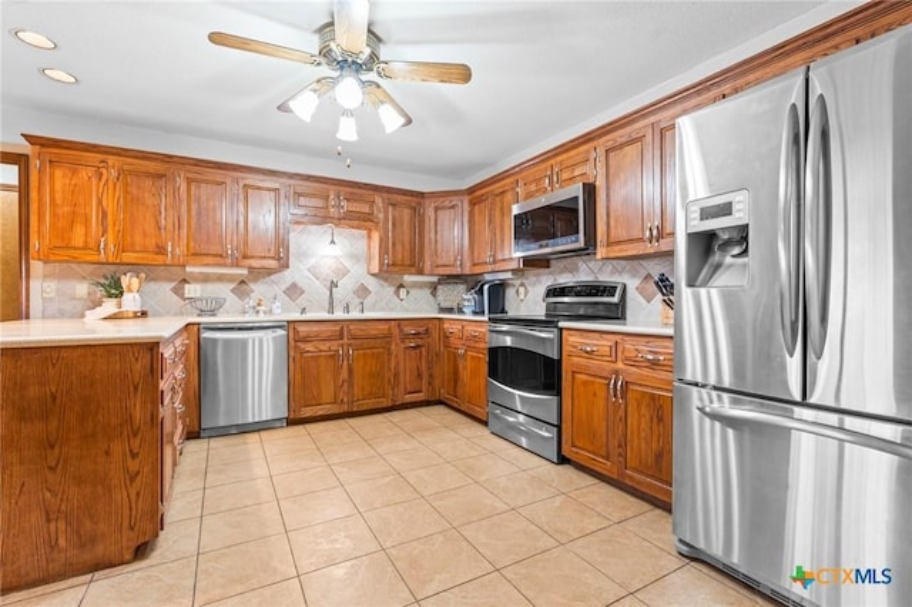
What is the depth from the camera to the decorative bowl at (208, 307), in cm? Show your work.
Edges: (185, 301), (226, 301)
True span parallel to the image plane ~ 35.2 cm
Span in the image = 226 - 185 = 41 px
Focal length ~ 420 px
Distance = focal length * true span / span in the image = 420 * 35.2 / 41 = 360.6 cm
